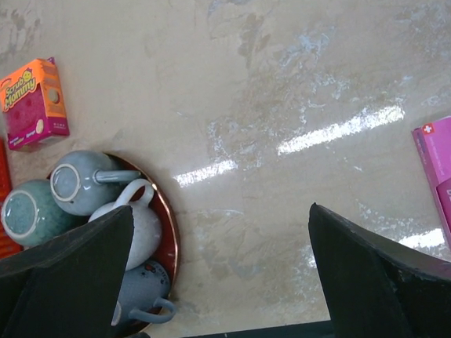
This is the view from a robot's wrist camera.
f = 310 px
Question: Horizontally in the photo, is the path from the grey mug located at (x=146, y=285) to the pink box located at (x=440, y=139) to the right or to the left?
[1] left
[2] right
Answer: [2]

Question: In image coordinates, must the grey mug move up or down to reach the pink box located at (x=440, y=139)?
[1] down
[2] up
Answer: [2]

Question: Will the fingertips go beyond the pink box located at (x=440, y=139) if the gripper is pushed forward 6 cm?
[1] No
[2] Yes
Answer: [1]

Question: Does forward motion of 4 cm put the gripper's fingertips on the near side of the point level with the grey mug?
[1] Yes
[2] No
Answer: [1]

